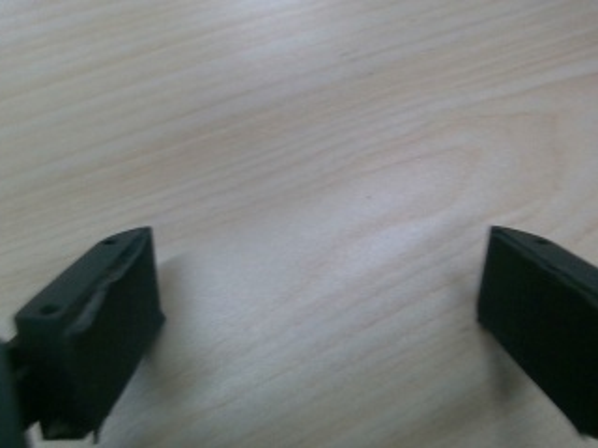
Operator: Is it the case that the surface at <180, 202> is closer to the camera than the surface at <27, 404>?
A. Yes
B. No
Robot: B
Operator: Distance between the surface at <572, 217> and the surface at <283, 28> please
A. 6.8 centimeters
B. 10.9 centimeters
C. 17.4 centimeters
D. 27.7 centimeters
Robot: B
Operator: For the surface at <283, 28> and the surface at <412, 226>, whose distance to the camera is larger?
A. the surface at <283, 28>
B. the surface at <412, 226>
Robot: A
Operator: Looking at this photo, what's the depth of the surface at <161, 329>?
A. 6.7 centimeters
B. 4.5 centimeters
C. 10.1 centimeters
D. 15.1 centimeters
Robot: C
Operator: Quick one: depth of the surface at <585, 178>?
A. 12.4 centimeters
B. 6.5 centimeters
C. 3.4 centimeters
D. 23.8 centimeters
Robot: A
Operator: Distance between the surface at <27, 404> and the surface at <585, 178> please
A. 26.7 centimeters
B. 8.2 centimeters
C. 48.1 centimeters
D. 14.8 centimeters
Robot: D
